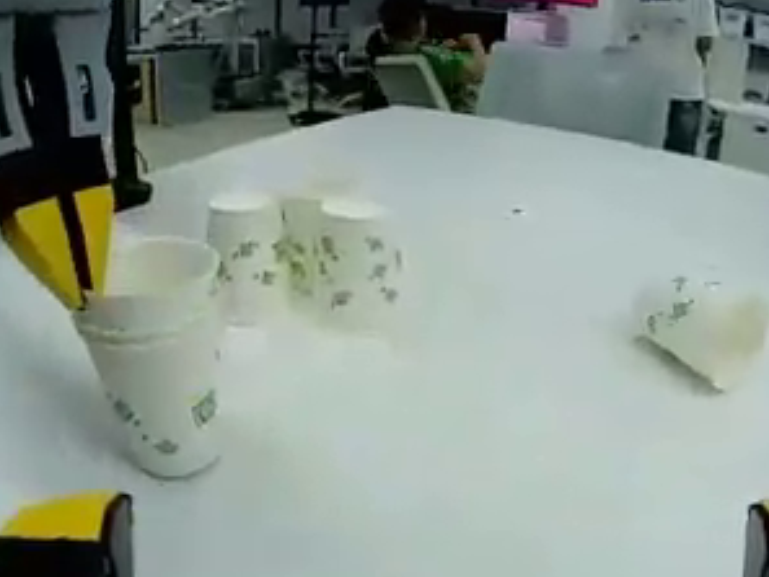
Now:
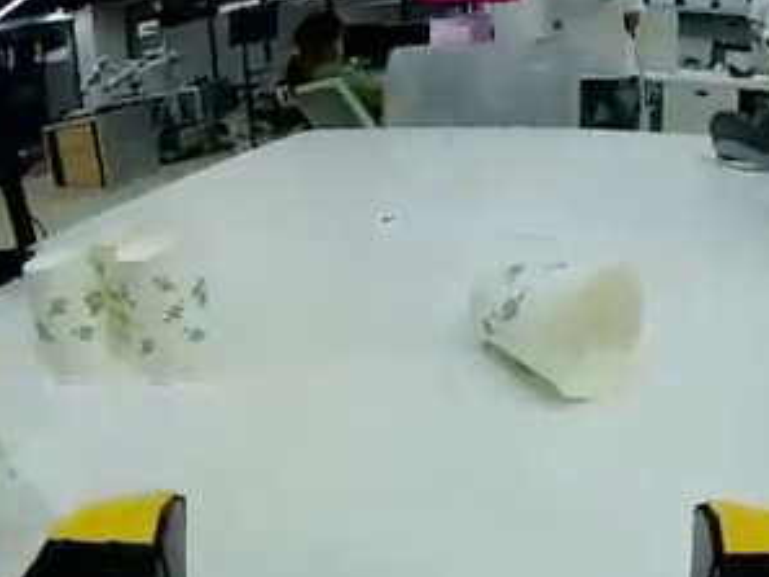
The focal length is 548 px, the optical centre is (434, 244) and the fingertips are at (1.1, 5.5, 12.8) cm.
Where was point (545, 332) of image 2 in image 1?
[705, 335]
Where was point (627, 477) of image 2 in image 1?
[738, 465]
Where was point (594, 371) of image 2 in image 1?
[734, 371]
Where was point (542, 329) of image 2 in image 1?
[703, 332]
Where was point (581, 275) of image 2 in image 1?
[734, 294]
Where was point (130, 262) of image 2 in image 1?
[340, 218]
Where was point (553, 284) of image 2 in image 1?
[714, 297]
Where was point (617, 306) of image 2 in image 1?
[756, 323]
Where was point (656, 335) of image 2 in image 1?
[764, 350]
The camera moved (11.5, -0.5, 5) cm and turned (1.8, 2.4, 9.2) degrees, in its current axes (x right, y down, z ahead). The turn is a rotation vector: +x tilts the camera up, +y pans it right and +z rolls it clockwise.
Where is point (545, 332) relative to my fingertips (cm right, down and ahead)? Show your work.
Same point in image 1: (705, 335)
Lens distortion: too large to triangulate
Depth ≈ 27.8 cm
Right of the camera ≈ 5.8 cm
Down from the camera ≈ 4.6 cm
Offset = (right, down, depth) - fingertips = (5.8, 4.6, 27.8) - (1.1, 5.5, 12.8) = (4.7, -0.9, 15.0) cm
Between the fingers? no
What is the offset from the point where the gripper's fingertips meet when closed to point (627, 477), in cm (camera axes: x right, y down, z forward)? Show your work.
Same point in image 1: (738, 465)
Lens distortion: too large to triangulate
Depth ≈ 22.6 cm
Right of the camera ≈ 9.0 cm
Down from the camera ≈ 10.8 cm
Offset = (right, down, depth) - fingertips = (9.0, 10.8, 22.6) - (1.1, 5.5, 12.8) = (7.9, 5.3, 9.8) cm
Between the fingers? no
